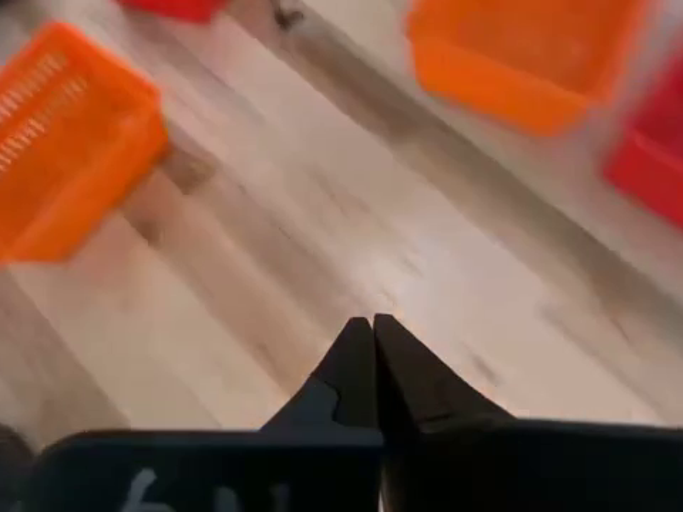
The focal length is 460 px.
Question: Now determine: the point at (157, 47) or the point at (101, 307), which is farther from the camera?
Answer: The point at (157, 47).

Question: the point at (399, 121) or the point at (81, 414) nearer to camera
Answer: The point at (81, 414).

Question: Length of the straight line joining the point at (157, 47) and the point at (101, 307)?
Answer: About 0.222 m.

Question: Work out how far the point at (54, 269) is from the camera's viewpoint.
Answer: About 0.325 m.

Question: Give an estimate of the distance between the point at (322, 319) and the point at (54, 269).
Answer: About 0.199 m.

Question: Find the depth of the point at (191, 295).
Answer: About 0.319 m.

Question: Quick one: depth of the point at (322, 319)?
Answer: About 0.313 m.

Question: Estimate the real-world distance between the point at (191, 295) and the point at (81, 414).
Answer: About 0.105 m.

